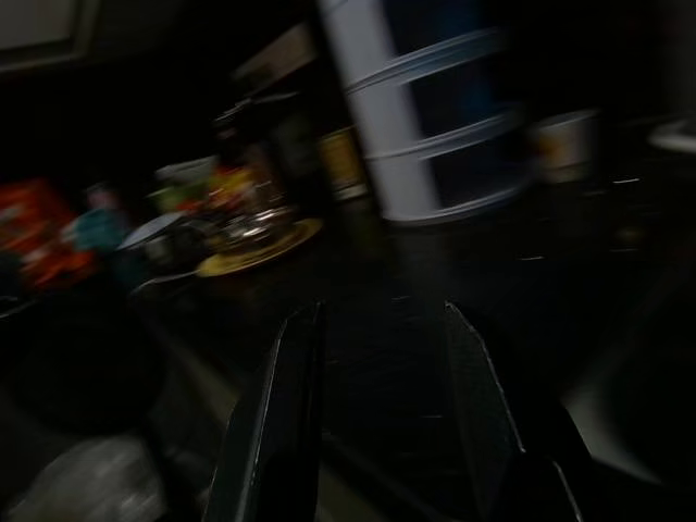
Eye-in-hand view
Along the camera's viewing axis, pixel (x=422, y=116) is 52.9 centimeters out.
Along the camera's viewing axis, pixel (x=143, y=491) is 93.1 centimeters out.
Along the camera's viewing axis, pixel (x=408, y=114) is 52.8 centimeters out.
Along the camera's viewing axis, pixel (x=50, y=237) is 129.2 centimeters out.
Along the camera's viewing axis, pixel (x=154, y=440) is 101.2 centimeters out.
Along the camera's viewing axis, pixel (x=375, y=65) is 53.1 centimeters out.
